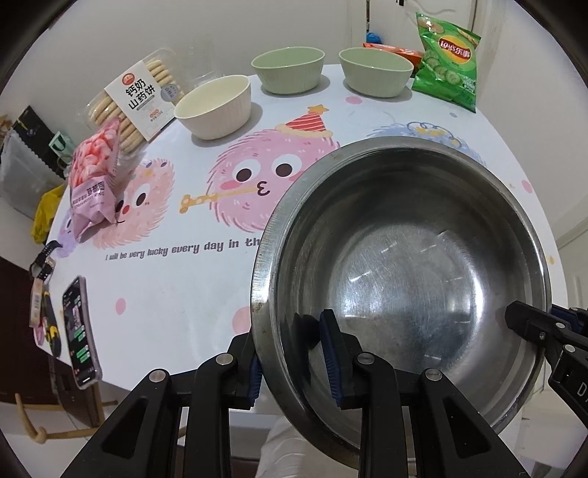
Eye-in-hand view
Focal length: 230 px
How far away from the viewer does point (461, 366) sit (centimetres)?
11.4 centimetres
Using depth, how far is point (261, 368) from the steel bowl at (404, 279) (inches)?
4.2 inches
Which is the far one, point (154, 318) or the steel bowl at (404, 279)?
Point (154, 318)
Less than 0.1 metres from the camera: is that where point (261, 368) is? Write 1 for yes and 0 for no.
1
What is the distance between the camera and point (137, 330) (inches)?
7.5 inches
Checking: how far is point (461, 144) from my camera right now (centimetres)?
22.3 centimetres
